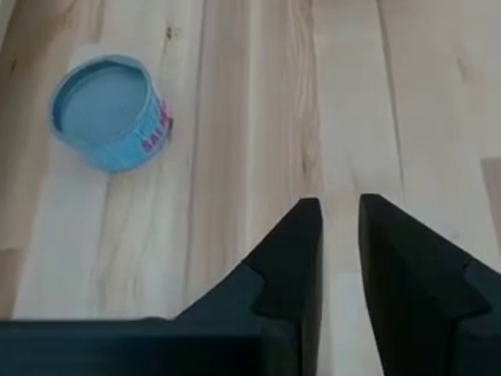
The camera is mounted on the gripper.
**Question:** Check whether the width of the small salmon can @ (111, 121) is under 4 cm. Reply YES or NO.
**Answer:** NO

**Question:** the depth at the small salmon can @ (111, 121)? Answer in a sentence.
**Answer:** The small salmon can @ (111, 121) sits 307 mm from the camera.

